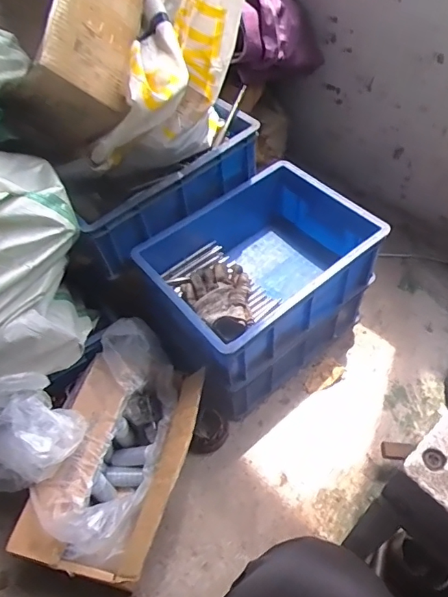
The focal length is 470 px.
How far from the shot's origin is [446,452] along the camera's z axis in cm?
46.7

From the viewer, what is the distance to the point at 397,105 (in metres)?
1.111

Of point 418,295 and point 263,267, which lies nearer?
point 263,267

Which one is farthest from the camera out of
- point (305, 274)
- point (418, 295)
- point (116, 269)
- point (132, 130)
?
point (418, 295)

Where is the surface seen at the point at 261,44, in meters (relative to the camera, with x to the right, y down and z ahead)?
(0.074, -0.503, 0.932)

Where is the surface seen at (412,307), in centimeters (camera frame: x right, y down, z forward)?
(44.1, 2.0, 110.4)

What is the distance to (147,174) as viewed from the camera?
0.913 metres

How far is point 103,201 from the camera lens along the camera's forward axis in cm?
90.1

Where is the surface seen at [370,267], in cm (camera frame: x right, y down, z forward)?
(28.0, -6.0, 90.3)

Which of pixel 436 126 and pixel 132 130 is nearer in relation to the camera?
pixel 132 130

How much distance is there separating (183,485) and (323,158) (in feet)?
3.042

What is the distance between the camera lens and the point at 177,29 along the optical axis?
746 millimetres

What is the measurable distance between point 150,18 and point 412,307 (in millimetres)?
811

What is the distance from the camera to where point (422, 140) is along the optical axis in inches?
44.05

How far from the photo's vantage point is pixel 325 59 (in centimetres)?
116.6

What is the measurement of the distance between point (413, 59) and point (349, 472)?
2.876ft

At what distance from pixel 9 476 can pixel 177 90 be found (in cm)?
69.7

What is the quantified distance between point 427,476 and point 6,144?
74.2 centimetres

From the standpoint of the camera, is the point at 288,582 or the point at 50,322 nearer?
the point at 288,582

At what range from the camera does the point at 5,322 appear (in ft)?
2.458

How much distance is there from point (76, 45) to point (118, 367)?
0.548 m

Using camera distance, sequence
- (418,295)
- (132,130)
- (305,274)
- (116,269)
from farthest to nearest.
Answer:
1. (418,295)
2. (305,274)
3. (116,269)
4. (132,130)

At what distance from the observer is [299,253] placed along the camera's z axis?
40.48 inches
